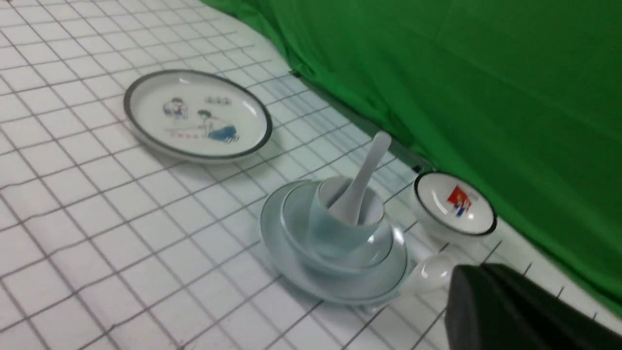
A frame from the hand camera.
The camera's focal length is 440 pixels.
**If you measured straight from the spot at <253, 130> to the spot at <572, 297> with a ruler, what would you get?
(A) 4.4 inches
(B) 9.1 inches
(C) 18.8 inches
(D) 2.1 inches**
C

**Between the spot at <174, 186> and the spot at <39, 196>, how far is it?
(A) 5.1 inches
(B) 9.6 inches**
A

**Now find how far the spot at <88, 138> is from the spot at <151, 204>.
(A) 4.7 inches
(B) 28.1 inches
(C) 15.5 inches
(D) 8.5 inches**
A

**Can you tell if the spot at <174, 186> is closer to the camera than the spot at <253, 130>?
(A) Yes
(B) No**
A

**camera to the spot at <88, 138> distance pls
(A) 20.1 inches
(B) 11.3 inches**
A

**Which is at a greater distance from the camera, the spot at <39, 196> or the spot at <572, 297>?
(A) the spot at <572, 297>
(B) the spot at <39, 196>**
A

**Estimate the camera's range to the spot at <407, 304>.
(A) 5.0 inches
(B) 19.2 inches
(C) 37.5 inches
(D) 9.8 inches**
B

**What distance separates the spot at <151, 204> from the camera?
(A) 117.4 inches
(B) 18.7 inches
(C) 63.6 inches
(D) 34.5 inches**
B

